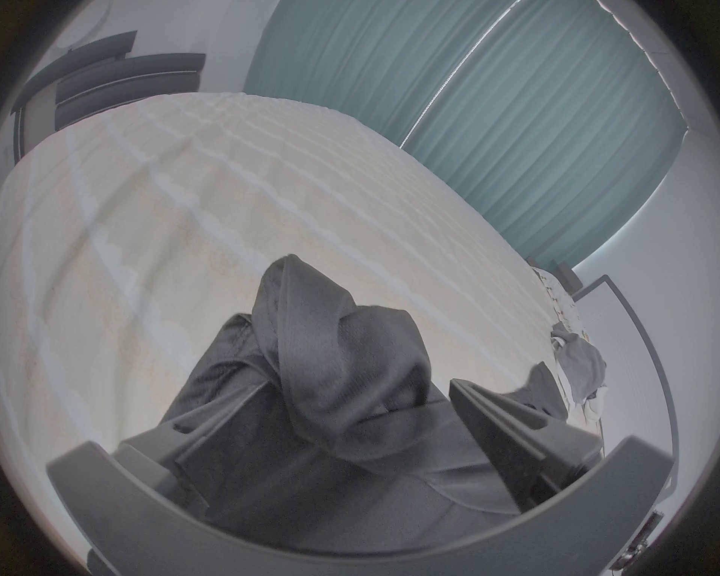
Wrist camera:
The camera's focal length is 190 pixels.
[request] Between the point at 298,158 and the point at 193,245, what's the distance? [meters]
[reply] 0.222 m
[request] in the picture how much farther away the point at 526,227 is than the point at 453,123
[meters]
[reply] 0.198 m
[request] Is the point at 193,245 nearer to the point the photo was taken from than the point at 448,162? Yes or no?
[reply] yes
[request] Depth to the point at 298,158, please. [meters]
[reply] 0.255 m
[request] Checking: how far is the point at 224,231 from my camera right now? [meters]
[reply] 0.129 m
